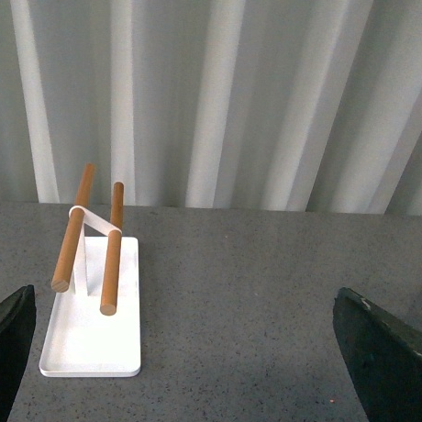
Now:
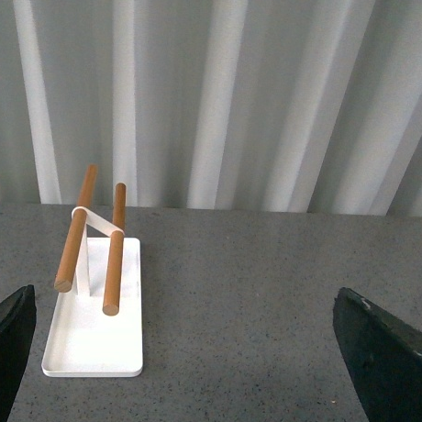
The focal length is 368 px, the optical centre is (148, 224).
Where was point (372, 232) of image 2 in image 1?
[371, 231]
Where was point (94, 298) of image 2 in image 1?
[91, 298]
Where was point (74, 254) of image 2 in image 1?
[72, 253]
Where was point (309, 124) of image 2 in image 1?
[308, 122]
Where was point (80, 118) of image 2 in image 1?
[77, 117]
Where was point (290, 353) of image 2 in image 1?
[288, 352]
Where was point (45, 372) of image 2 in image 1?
[42, 372]
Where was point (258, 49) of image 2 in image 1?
[256, 48]
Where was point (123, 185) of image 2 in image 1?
[121, 184]
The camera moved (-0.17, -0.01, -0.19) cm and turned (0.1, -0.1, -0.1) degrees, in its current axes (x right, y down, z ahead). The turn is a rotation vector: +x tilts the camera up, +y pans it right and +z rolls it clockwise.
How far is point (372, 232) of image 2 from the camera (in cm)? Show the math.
Match in image 1: (371, 231)
Lens distortion: small
Without the rotation = (371, 231) rotated by (-0.1, 0.1, 0.1) degrees = (372, 232)
Parallax in x = 372 - 372 = 0 px, too small to triangulate
Estimated depth ≈ 66.4 cm
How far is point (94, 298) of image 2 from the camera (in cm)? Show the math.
Match in image 1: (91, 298)
Lens distortion: small
Without the rotation = (91, 298) rotated by (-0.1, 0.1, 0.1) degrees = (92, 299)
Parallax in x = 92 - 94 = -2 px, too small to triangulate
Estimated depth ≈ 48.1 cm
